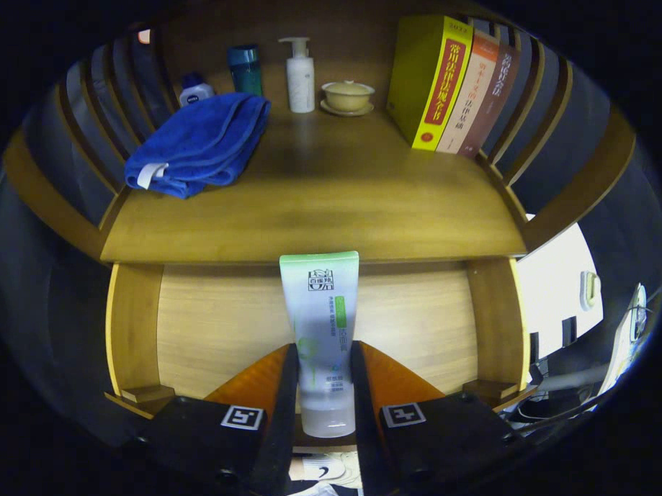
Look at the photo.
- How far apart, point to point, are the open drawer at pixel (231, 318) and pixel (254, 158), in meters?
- About 0.257 m apart.
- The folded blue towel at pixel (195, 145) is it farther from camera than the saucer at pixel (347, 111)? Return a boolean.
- false
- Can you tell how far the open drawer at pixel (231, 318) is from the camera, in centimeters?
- 29.9 cm from the camera.
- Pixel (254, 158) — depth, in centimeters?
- I'd say 28.5 cm.
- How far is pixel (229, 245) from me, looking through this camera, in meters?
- It's about 0.219 m away.
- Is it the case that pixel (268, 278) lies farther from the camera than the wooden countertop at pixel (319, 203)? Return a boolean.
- true
